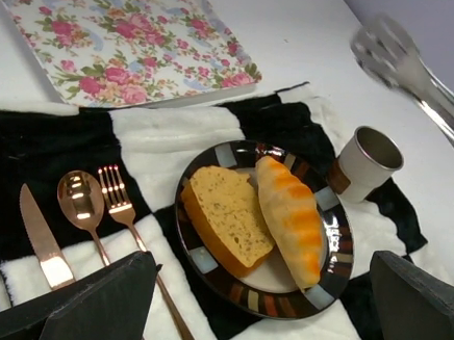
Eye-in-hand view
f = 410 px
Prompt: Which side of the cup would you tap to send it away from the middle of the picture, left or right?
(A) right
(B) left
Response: B

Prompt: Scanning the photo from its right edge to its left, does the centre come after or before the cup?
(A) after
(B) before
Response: A

